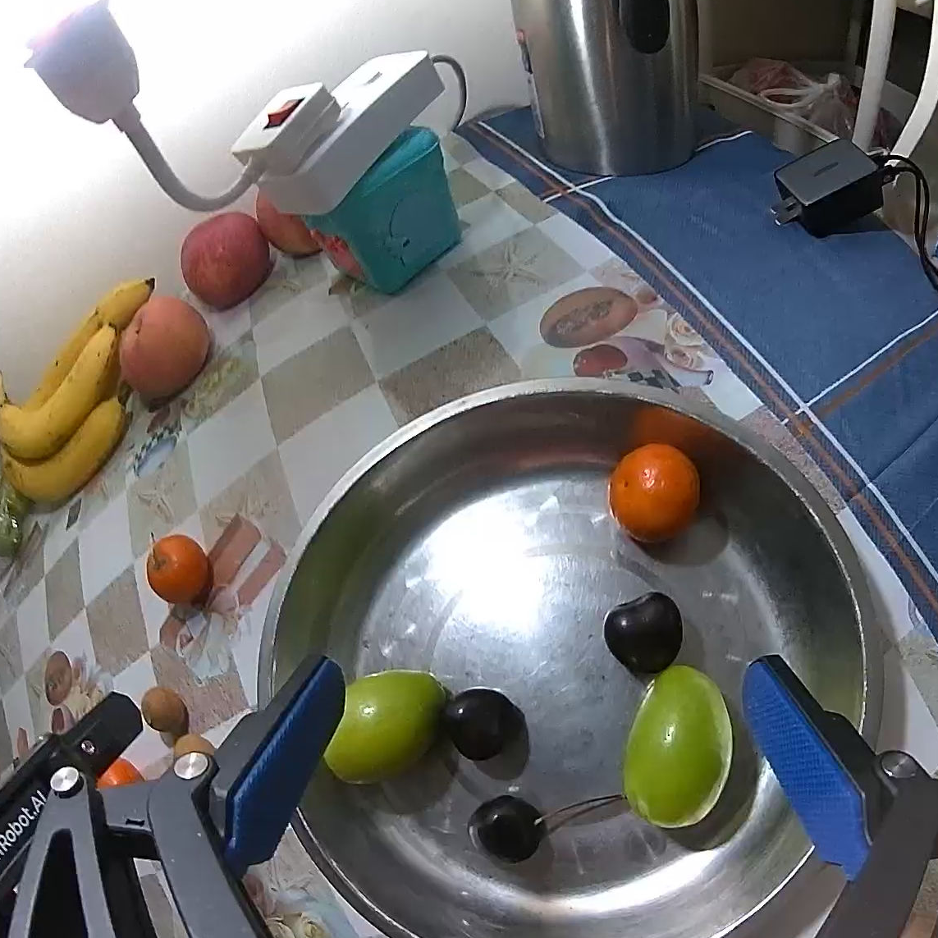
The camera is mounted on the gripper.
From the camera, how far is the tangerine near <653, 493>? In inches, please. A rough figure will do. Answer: That's 7 inches.
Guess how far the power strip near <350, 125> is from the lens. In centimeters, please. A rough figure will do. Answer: 17 centimeters or so.
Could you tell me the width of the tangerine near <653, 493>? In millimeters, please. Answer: About 35 millimeters across.
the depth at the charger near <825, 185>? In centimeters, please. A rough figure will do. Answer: It's roughly 22 centimeters from the lens.
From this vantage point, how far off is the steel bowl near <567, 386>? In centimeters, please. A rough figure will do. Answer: Its depth is about 19 centimeters.
